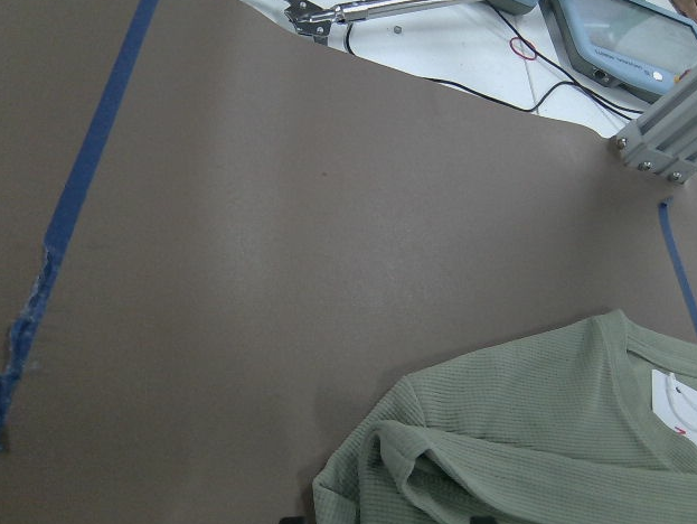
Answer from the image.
Q: Which one is closer to the lens, the spot at x=214, y=108 or the spot at x=366, y=353, in this image? Reply in plain English.
A: Comparing how far the spot at x=214, y=108 and the spot at x=366, y=353 are from the camera, the nearer is the spot at x=366, y=353.
Q: Depth comparison between the spot at x=81, y=364 and the spot at x=458, y=390: which is farther? Reply in plain English.
A: In terms of distance to the camera, between the spot at x=81, y=364 and the spot at x=458, y=390 the larger belongs to the spot at x=458, y=390.
Q: Which is further into the scene, the spot at x=576, y=161 or the spot at x=351, y=203? Reply in plain English.
A: Of the spot at x=576, y=161 and the spot at x=351, y=203, the one with the larger depth is the spot at x=576, y=161.
Q: Give the depth of the spot at x=215, y=495 relative to the camera. In cm, please. A rough figure will do. Reply in plain English.
A: The estimated depth of the spot at x=215, y=495 from the camera is 20 cm.
Q: Straight-line distance, the spot at x=81, y=364 to the spot at x=366, y=353? In cm, please. A rough figure will do. Reply in plain English.
A: In the real scene, the spot at x=81, y=364 and the spot at x=366, y=353 are separated by 13 cm, point to point.
Q: what's the real distance the spot at x=458, y=390 to the spot at x=351, y=203
In cm, please. A rough figure will do. Reply in plain English.
A: The spot at x=351, y=203 lies at a distance from the spot at x=458, y=390 of about 12 cm.
